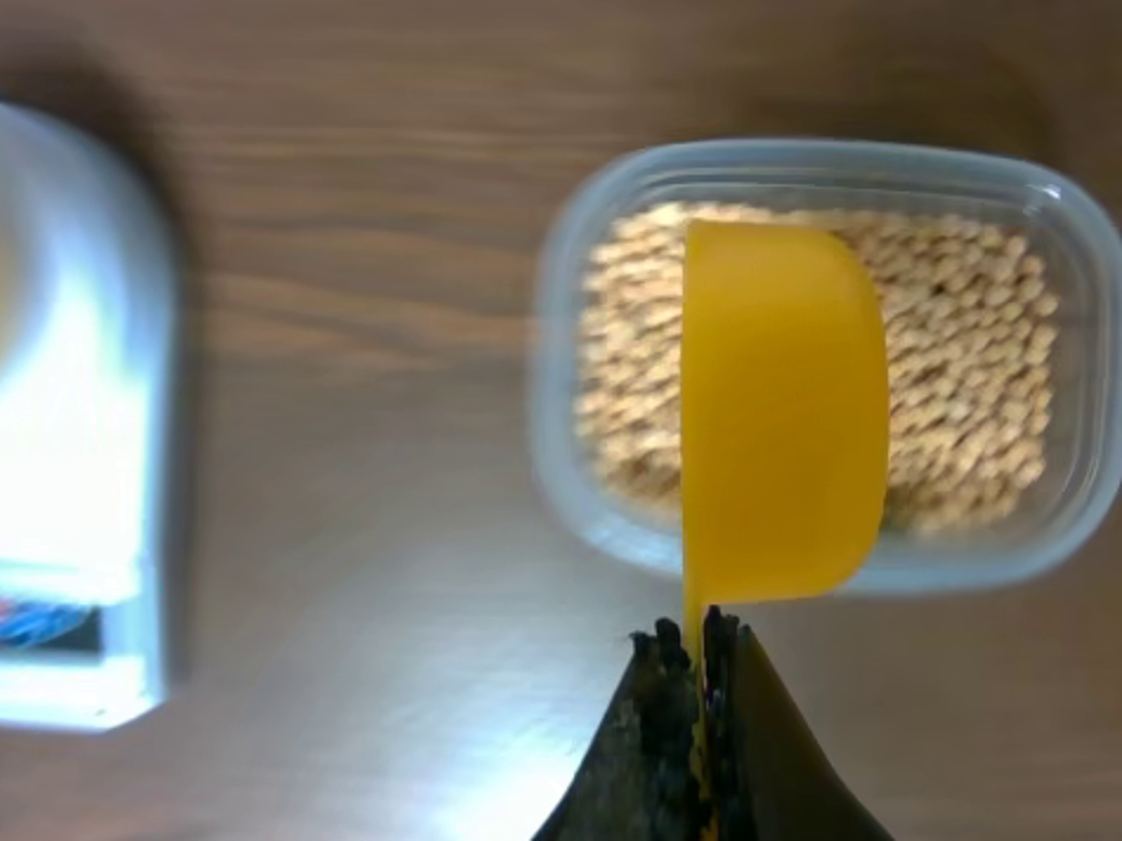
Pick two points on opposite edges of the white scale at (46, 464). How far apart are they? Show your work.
Physical size ≈ 21.8 cm
Edges: (51, 121), (51, 726)
Size in pixels = 726 - 121 = 605 px
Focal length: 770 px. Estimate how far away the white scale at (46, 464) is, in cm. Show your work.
Depth = focal length * physical size / size in pixels = 770 * 21.8 / 605 = 27.7 cm
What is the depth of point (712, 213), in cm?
22.8
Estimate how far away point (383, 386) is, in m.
0.288
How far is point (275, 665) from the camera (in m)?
0.291
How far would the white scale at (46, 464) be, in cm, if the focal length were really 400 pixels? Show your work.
Depth = focal length * physical size / size in pixels = 400 * 21.8 / 605 = 14.4 cm
